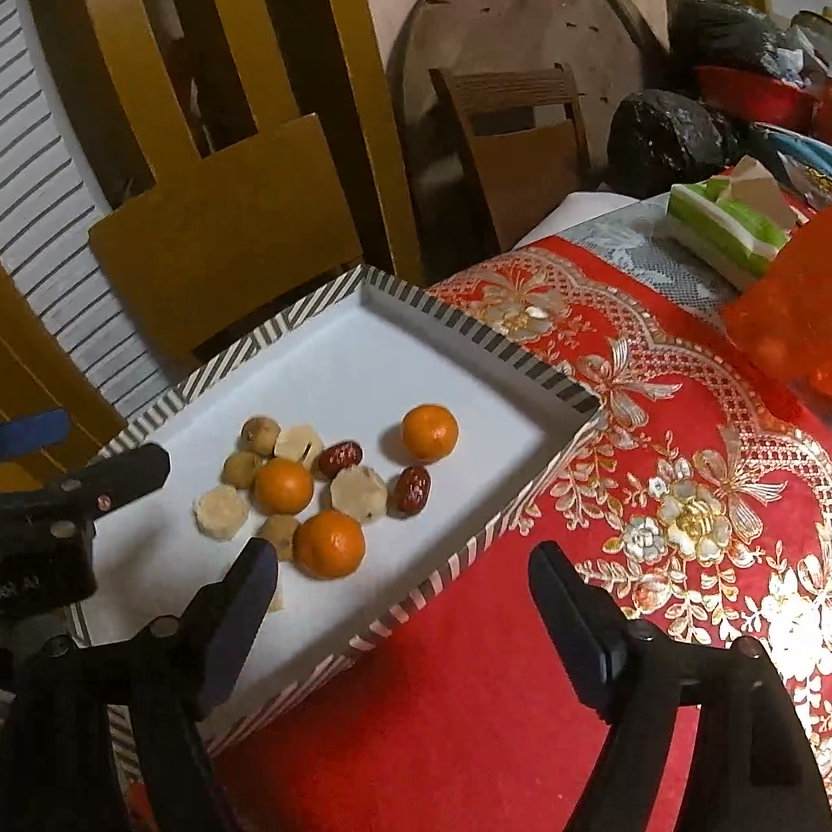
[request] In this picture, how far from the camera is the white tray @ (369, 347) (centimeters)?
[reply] Approximately 31 centimeters
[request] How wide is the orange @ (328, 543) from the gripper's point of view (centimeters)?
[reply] Approximately 4 centimeters
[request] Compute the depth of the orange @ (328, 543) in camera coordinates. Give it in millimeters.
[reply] Approximately 188 millimeters
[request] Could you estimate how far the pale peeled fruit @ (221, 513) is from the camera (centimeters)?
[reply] Approximately 23 centimeters
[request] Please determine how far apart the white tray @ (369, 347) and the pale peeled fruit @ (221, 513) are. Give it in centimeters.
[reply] Approximately 16 centimeters
